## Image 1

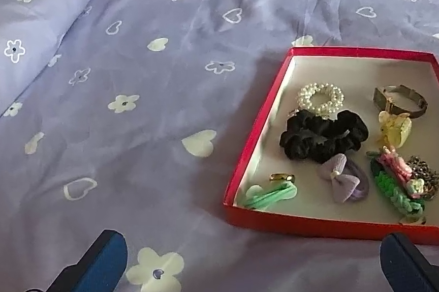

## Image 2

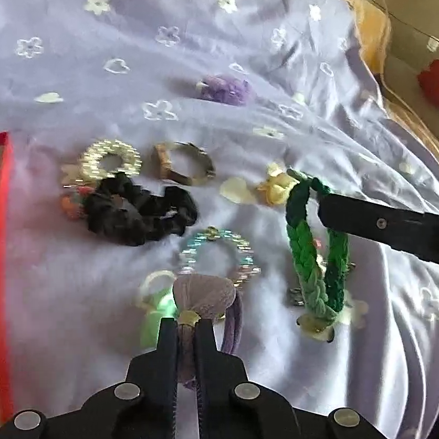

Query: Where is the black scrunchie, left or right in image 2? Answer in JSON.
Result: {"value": "left"}
